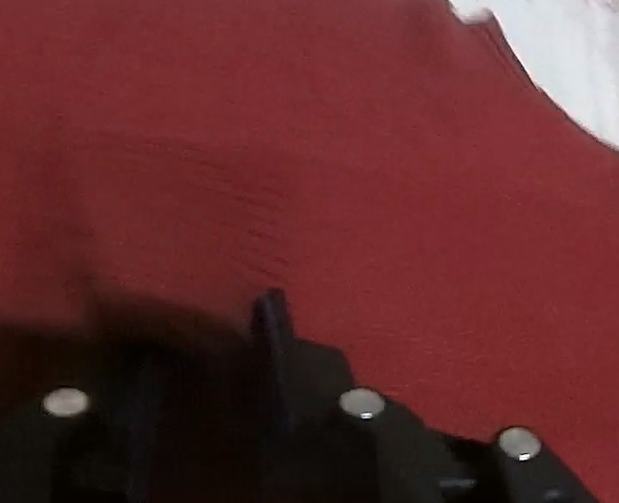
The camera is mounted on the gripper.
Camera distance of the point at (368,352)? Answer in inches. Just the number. 6.4
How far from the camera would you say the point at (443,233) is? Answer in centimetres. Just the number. 20.4
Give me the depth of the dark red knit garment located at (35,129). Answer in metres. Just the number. 0.130
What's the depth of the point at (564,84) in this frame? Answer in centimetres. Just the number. 35.6
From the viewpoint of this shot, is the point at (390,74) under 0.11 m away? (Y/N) N
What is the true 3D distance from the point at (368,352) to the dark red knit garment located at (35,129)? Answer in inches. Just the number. 4.7
